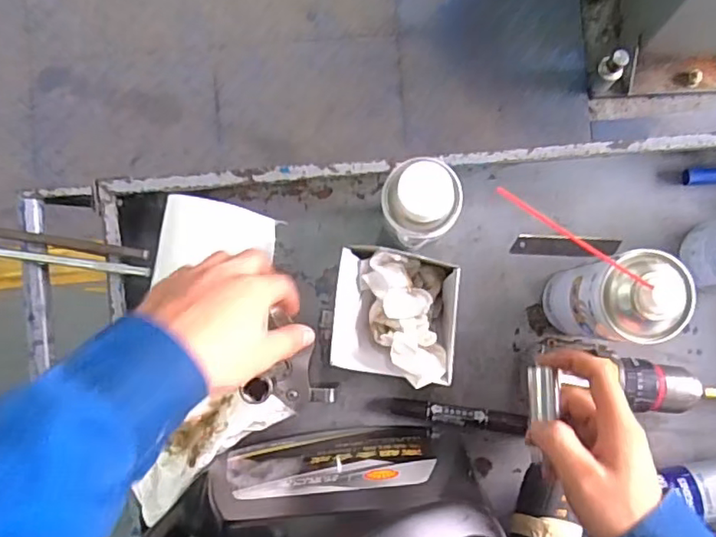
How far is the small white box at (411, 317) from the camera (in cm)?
49.6
